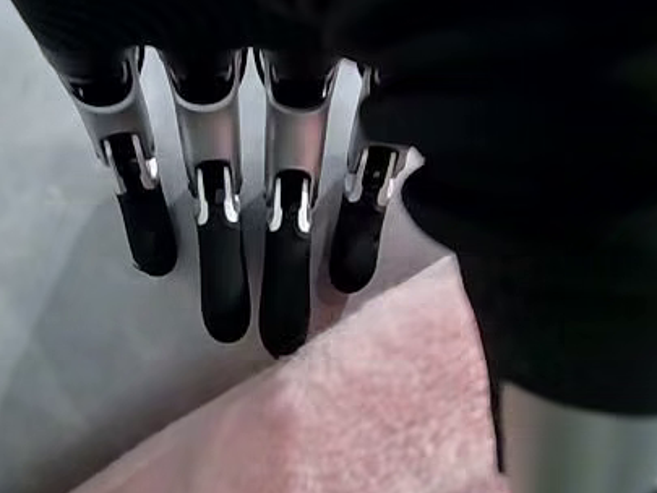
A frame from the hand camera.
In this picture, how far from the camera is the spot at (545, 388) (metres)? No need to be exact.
It's 0.07 m away.

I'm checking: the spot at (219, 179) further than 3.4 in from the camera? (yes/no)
yes

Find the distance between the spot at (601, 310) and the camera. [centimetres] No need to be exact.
Approximately 6 cm.

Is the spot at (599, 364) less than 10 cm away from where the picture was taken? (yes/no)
yes

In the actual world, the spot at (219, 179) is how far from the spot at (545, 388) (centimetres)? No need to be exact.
It comes to 11 cm.

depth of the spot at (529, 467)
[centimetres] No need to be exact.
Looks like 9 cm.

